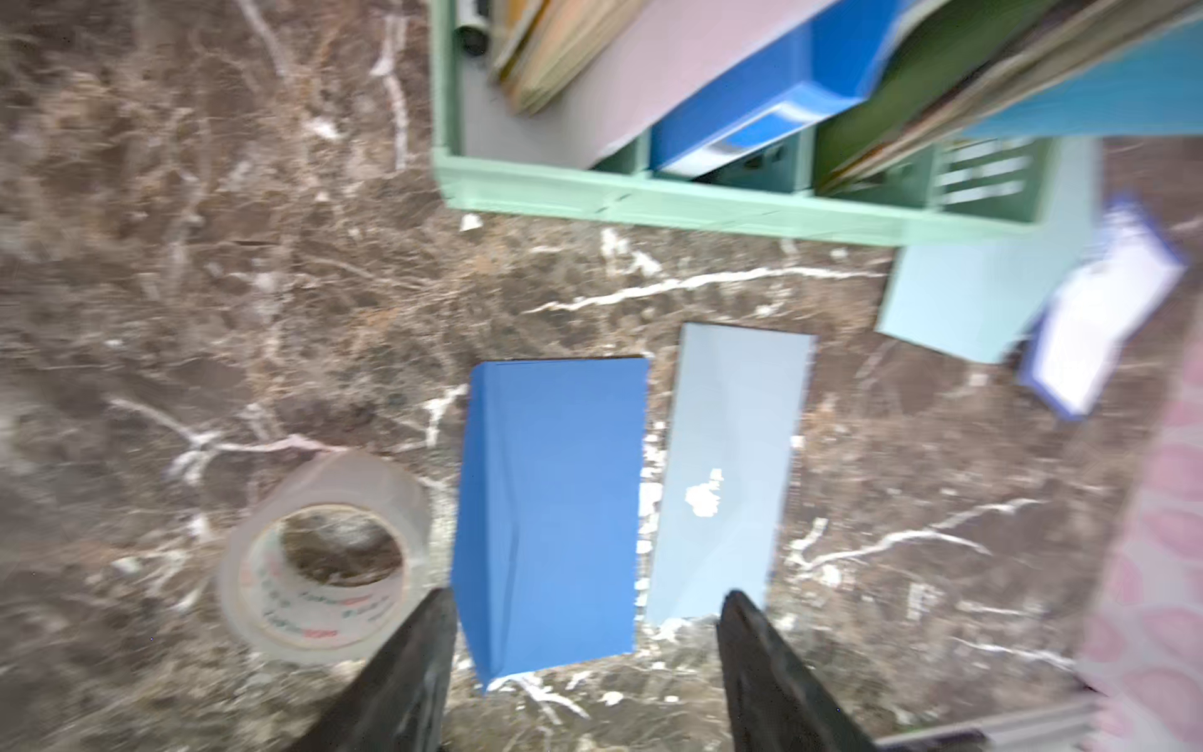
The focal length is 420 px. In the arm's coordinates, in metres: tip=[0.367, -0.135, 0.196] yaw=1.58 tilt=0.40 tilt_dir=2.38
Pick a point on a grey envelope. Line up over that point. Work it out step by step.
Grey envelope: pixel (729, 468)
Where the gripper would land: (507, 404)
Offset right in the image ~ 0.165 m
Offset up in the image ~ -0.060 m
Image right, in the arm's axes = (cos(yaw), sin(yaw)) = (cos(1.58), sin(1.58)) = (-0.009, 1.000)
Image up, in the arm's axes = (-sin(yaw), cos(yaw)) = (-1.000, -0.009)
Move = offset right * image right + offset up * image up = 0.165 * (-0.009, 1.000) + (-0.060) * (-1.000, -0.009) = (0.059, 0.166) m
Target = tip + move = (0.367, -0.135) + (0.059, 0.166) = (0.426, 0.031) m
Distance to move = sqrt(0.059**2 + 0.166**2) = 0.176 m
Lined up already (within 0.02 m)? 0.176 >= 0.02, so no
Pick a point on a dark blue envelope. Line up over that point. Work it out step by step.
Dark blue envelope: pixel (554, 507)
Where the gripper would land: (507, 404)
Offset right in the image ~ 0.029 m
Offset up in the image ~ -0.071 m
Image right, in the arm's axes = (cos(yaw), sin(yaw)) = (cos(1.58), sin(1.58)) = (-0.009, 1.000)
Image up, in the arm's axes = (-sin(yaw), cos(yaw)) = (-1.000, -0.009)
Move = offset right * image right + offset up * image up = 0.029 * (-0.009, 1.000) + (-0.071) * (-1.000, -0.009) = (0.071, 0.030) m
Target = tip + move = (0.367, -0.135) + (0.071, 0.030) = (0.438, -0.105) m
Distance to move = sqrt(0.071**2 + 0.030**2) = 0.077 m
Lined up already (within 0.02 m)? 0.077 >= 0.02, so no
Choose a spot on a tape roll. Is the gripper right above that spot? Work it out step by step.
Tape roll: pixel (324, 561)
Where the gripper would land: (507, 404)
Offset right in the image ~ -0.115 m
Offset up in the image ~ -0.087 m
Image right, in the arm's axes = (cos(yaw), sin(yaw)) = (cos(1.58), sin(1.58)) = (-0.009, 1.000)
Image up, in the arm's axes = (-sin(yaw), cos(yaw)) = (-1.000, -0.009)
Move = offset right * image right + offset up * image up = -0.115 * (-0.009, 1.000) + (-0.087) * (-1.000, -0.009) = (0.088, -0.114) m
Target = tip + move = (0.367, -0.135) + (0.088, -0.114) = (0.455, -0.249) m
Distance to move = sqrt(0.088**2 + (-0.114)**2) = 0.144 m
Lined up (within 0.02 m)? 0.144 >= 0.02, so no
